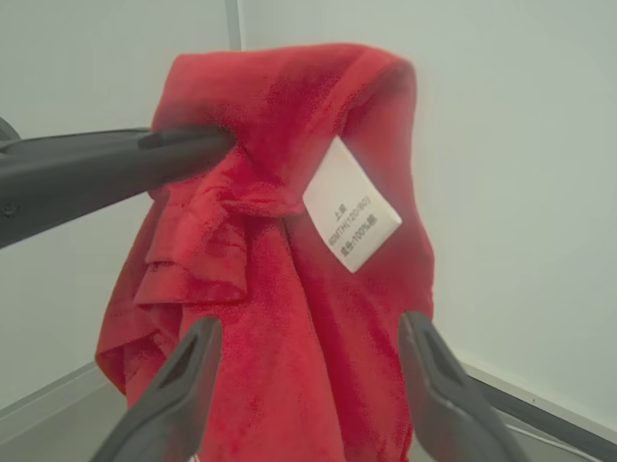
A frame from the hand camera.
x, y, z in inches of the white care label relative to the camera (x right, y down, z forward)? (0.6, -0.8, 4.9)
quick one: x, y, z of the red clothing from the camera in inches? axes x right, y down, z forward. (0.1, 1.7, 4.8)
